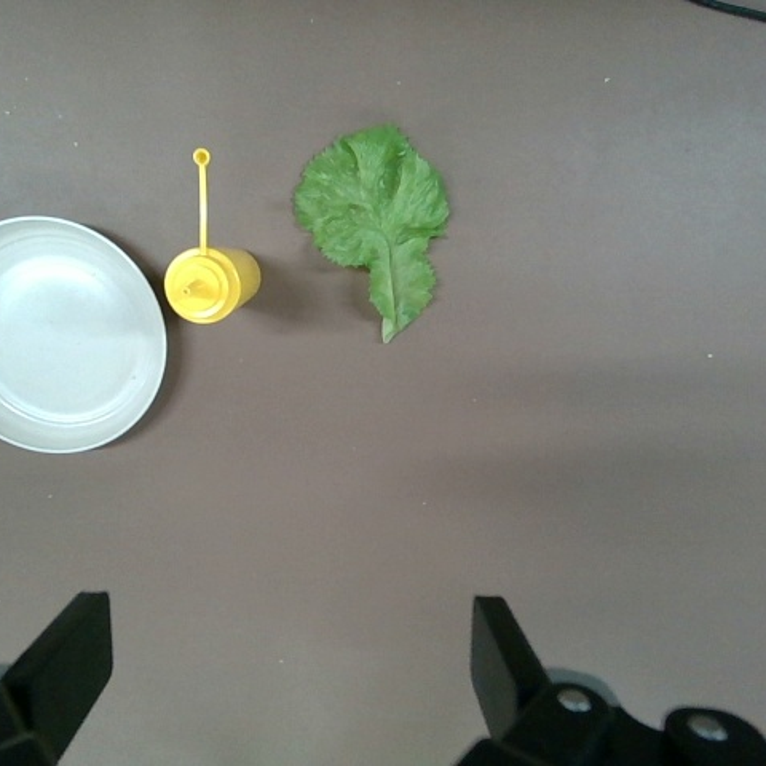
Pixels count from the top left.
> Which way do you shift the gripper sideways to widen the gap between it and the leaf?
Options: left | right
left
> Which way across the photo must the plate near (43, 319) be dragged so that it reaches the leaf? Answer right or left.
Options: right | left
right
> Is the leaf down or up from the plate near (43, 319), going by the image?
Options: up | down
up
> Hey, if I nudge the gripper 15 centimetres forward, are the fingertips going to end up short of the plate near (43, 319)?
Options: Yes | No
Yes
